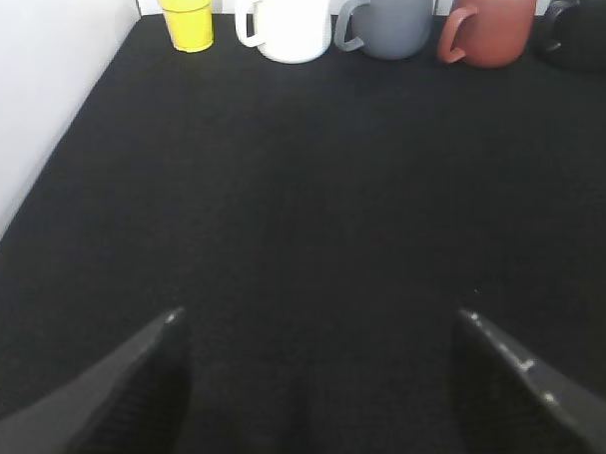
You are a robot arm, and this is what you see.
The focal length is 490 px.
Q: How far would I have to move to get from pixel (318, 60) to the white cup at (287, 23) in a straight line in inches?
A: 2.2 in.
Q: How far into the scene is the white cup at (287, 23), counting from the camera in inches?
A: 20.0 in.
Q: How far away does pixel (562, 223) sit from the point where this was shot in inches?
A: 15.0 in.
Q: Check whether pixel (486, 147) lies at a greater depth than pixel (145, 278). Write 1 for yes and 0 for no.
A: 1
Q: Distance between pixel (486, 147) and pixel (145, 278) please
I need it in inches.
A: 12.2 in.
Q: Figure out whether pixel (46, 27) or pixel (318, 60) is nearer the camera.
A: Pixel (46, 27).
